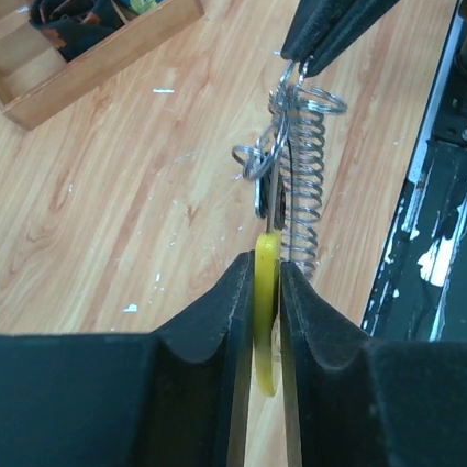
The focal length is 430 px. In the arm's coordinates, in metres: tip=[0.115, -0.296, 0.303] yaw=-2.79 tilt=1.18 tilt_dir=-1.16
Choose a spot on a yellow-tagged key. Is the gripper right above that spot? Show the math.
Yellow-tagged key: pixel (266, 282)
Going straight down, the gripper lands at: (265, 266)
Offset right in the picture ≈ 0.003 m
Offset up in the picture ≈ -0.009 m
Picture right, in the arm's axes = (cos(yaw), sin(yaw)) = (cos(-2.79), sin(-2.79)) = (-0.939, -0.344)
Picture up, in the arm's axes = (-sin(yaw), cos(yaw)) = (0.344, -0.939)
Move = offset right × picture right + offset up × picture up = 0.003 × (-0.939, -0.344) + (-0.009) × (0.344, -0.939) = (-0.006, 0.007) m
New position = tip + move = (0.115, -0.296) + (-0.006, 0.007) = (0.109, -0.289) m
Distance to move = √((-0.006)² + 0.007²) = 0.009 m
Lined up (within 0.02 m)? 0.009 < 0.02, so yes
